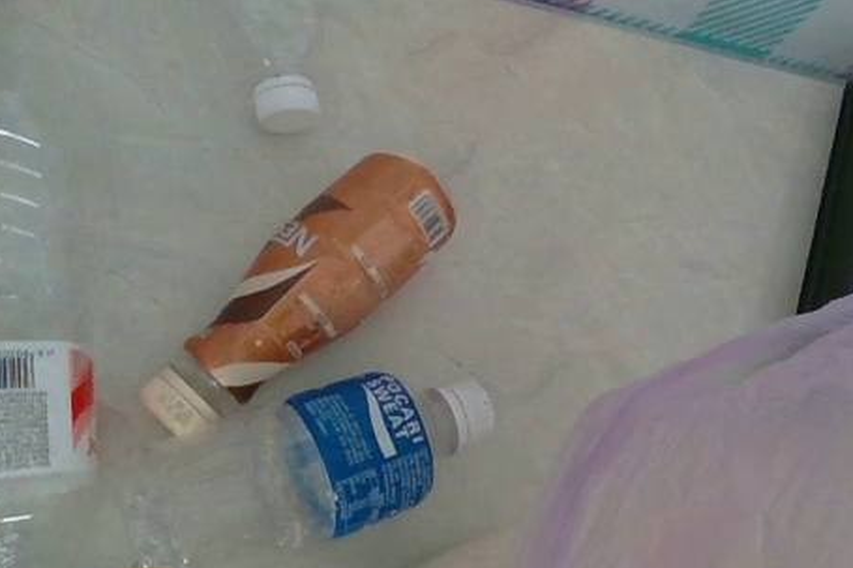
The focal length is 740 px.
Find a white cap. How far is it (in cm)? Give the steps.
Pixel: (287, 102)
Endpoints: (255, 110), (318, 99)
Size in pixels = √((318 - 255)² + (110 - 99)²) = 64 px
True size ≈ 3.2 cm
Distance = focal length × true size / size in pixels = 740 × 3.2 / 64 = 37.0 cm
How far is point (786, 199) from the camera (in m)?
0.548
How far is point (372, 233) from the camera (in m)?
0.333
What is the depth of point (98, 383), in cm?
32.3
